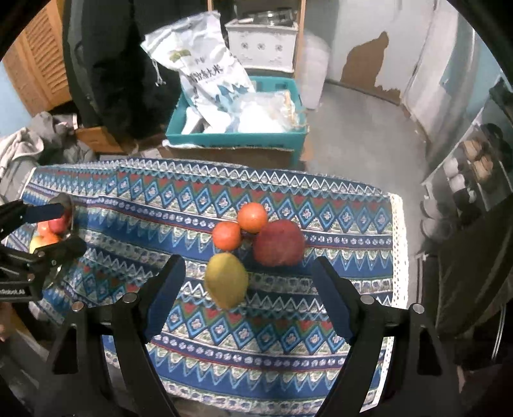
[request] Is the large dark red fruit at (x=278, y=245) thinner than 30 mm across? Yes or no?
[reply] no
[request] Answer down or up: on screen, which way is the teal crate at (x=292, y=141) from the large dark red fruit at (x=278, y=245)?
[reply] up
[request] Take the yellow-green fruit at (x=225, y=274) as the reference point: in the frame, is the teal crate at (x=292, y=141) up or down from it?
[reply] up
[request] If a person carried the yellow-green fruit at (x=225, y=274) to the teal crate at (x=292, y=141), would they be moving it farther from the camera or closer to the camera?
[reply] farther
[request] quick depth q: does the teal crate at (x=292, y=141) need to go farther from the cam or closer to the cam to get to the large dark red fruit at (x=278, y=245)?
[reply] closer
